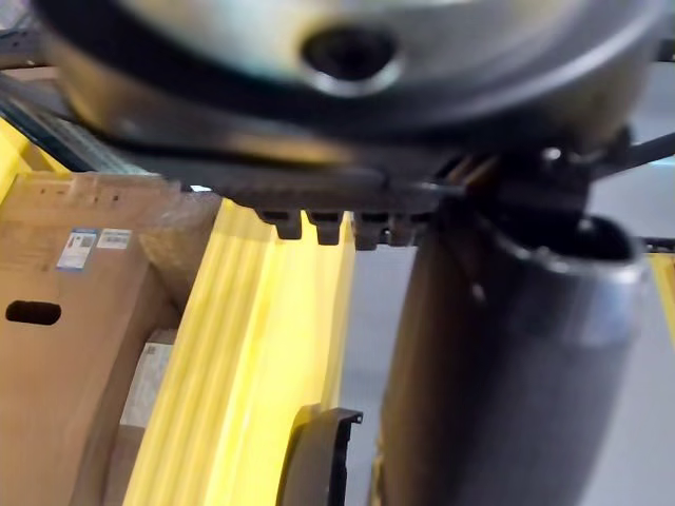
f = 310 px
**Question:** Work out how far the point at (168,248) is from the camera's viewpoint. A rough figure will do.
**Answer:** 45 cm

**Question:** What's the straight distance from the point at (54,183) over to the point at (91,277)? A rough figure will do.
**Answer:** 21 cm

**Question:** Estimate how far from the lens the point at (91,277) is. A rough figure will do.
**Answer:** 46 cm

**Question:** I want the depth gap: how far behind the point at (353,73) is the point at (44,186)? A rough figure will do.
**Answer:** 48 cm

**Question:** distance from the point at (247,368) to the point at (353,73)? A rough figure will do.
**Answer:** 18 cm

